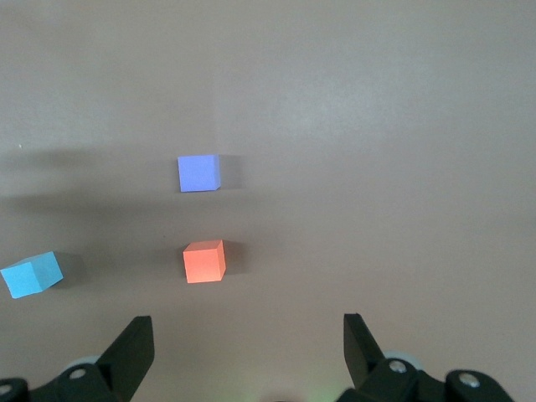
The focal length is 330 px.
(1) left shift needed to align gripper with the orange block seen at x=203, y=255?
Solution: yep
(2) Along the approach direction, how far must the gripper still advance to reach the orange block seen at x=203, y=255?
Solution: 413 mm
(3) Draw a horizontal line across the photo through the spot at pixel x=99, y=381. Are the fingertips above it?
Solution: yep
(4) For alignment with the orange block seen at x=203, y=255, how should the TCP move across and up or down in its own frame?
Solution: left 104 mm; down 85 mm
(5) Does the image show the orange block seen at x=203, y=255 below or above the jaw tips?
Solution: above
